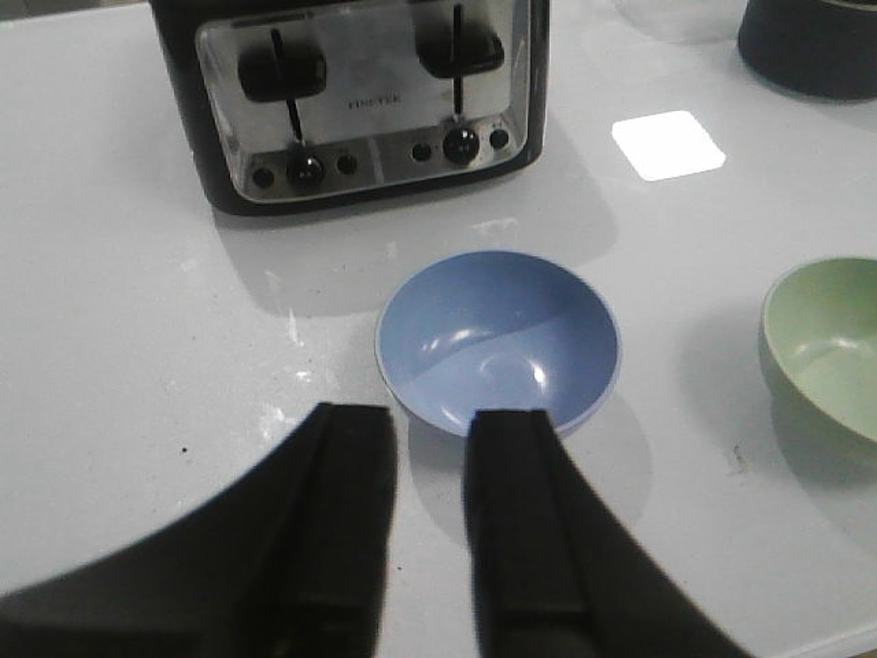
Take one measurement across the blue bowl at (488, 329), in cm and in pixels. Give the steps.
Actual span ~ 13.4 cm
Opposite edges: (376, 344), (618, 341)
Span in the image = sqrt((618 - 376)**2 + (344 - 341)**2) = 242 px
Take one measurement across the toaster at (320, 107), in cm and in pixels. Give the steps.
Actual span ~ 25.2 cm
Opposite edges: (178, 107), (544, 107)
Span in the image = 544 - 178 = 366 px
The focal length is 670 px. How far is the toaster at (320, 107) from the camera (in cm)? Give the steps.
Distance = focal length * actual span / span in the image = 670 * 25.2 / 366 = 46.1 cm
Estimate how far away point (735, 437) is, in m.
0.387
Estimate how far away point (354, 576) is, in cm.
7.6
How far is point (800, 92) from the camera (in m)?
0.611
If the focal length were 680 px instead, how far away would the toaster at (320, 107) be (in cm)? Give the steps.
Distance = focal length * actual span / span in the image = 680 * 25.2 / 366 = 46.8 cm
